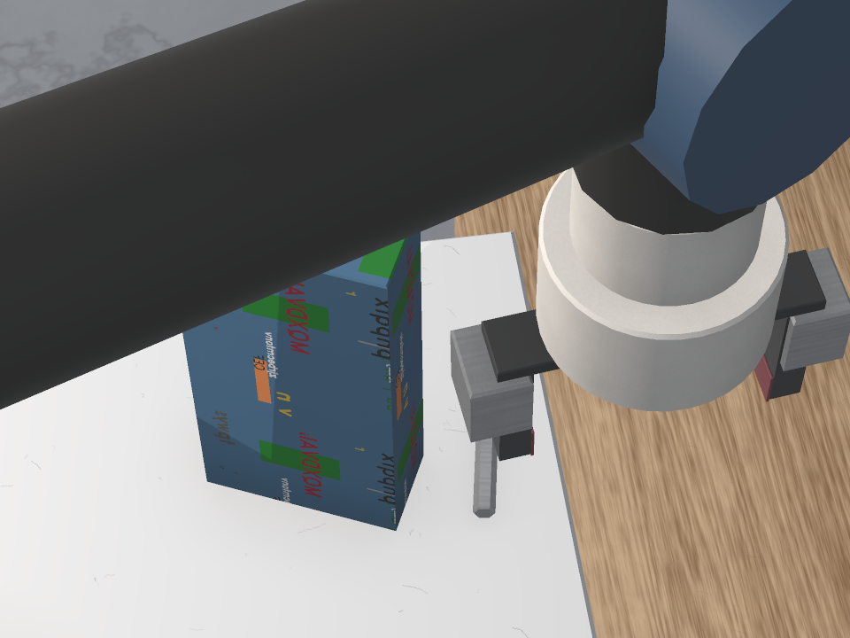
How far off is the box near <319, 389> from whoever took this picture? Answer: Approximately 87.2 centimetres.
quick q: point <200, 386> under 220 centimetres from the cam? Yes or no? Answer: yes
camera-to-point <283, 0> minus camera-to-point <330, 368>? Answer: Roughly 41.1 centimetres farther from the camera.
Find how much deeper point <204, 430> is than point <693, 31> in this image. Answer: I'd say 38.7 centimetres.
Tell me: point <293, 0> or point <647, 513>, which is nearer the camera? Answer: The closer one is point <293, 0>.
Distance between the box near <319, 389> and point <647, 513> please Answer: Roughly 118.2 centimetres.
